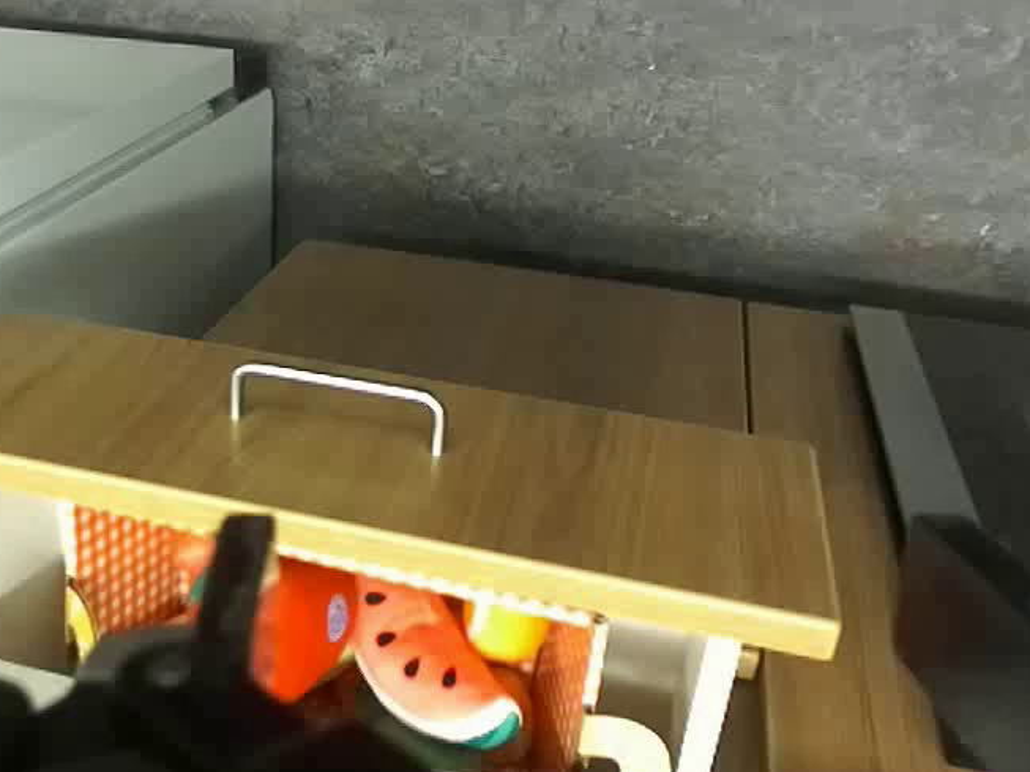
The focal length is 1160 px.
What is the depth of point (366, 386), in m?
0.550
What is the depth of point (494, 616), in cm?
55.5
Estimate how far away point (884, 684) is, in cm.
62.7
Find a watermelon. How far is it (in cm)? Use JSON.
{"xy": [442, 697], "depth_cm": 53.7}
